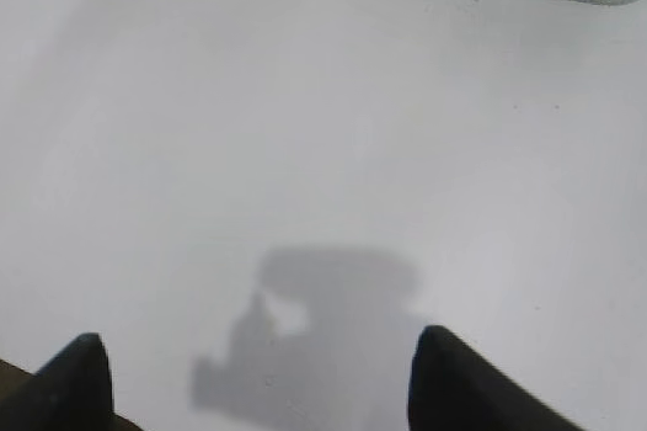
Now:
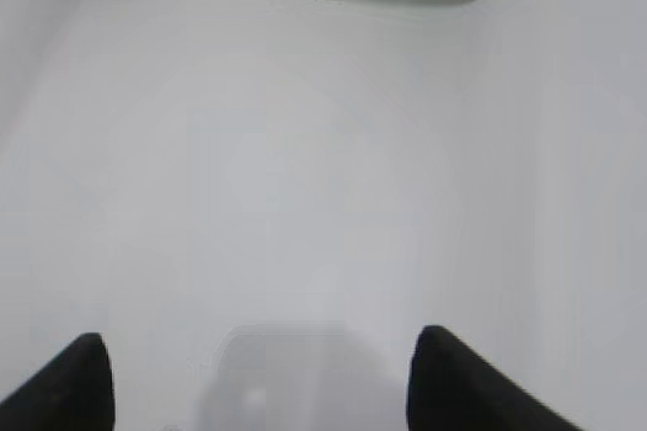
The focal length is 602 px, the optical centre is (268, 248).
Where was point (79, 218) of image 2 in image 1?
[146, 187]
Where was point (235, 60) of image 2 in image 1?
[334, 39]
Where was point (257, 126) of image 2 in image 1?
[346, 118]
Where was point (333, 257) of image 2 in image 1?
[403, 280]
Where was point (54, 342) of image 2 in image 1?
[105, 315]
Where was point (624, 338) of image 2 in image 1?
out of view
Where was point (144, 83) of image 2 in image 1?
[233, 48]
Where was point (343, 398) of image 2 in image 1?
out of view
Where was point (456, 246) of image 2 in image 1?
[539, 293]
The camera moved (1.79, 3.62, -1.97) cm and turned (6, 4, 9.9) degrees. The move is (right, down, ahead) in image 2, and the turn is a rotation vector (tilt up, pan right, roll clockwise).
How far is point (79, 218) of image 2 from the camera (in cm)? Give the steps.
Match in image 1: (146, 187)
Lens distortion: small
Corrected for the turn = (146, 187) rotated by (-6, -4, -9.9) degrees = (99, 275)
Disparity in y = 275 − 218 = 57 px
Pixels from centre = 275 − 248 = 27 px
Depth = (focal length × move down − pixels from centre × move ahead) / disparity = (602 × 3.62 − 27 × (-1.97)) / 57 = (2179.24 − (-53.19)) / 57 = 2232.43 / 57 = 39.2 cm
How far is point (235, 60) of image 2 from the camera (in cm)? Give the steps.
Match in image 1: (334, 39)
Lens distortion: small
Corrected for the turn = (334, 39) rotated by (-6, -4, -9.9) degrees = (260, 103)
Disparity in y = 103 − 60 = 43 px
Pixels from centre = 103 − 248 = -145 px
Depth = (focal length × move down − pixels from centre × move ahead) / disparity = (602 × 3.62 − (-145) × (-1.97)) / 43 = (2179.24 − 285.65) / 43 = 1893.59 / 43 = 44.0 cm
